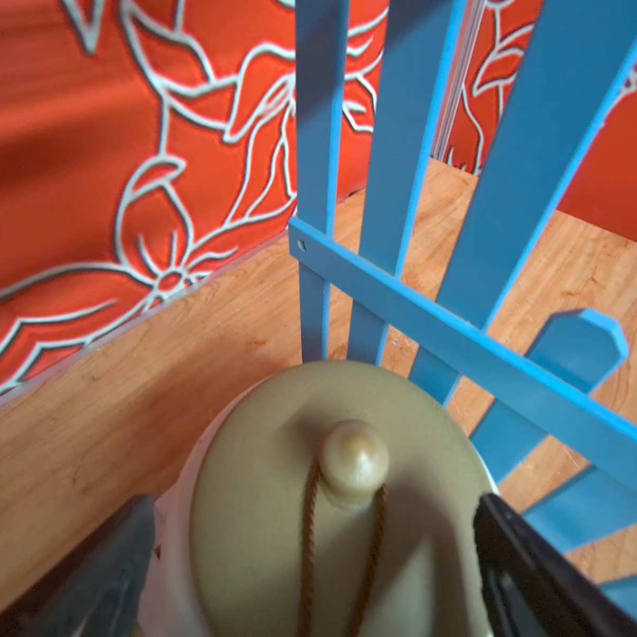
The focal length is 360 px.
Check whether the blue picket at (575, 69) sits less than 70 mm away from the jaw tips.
nope
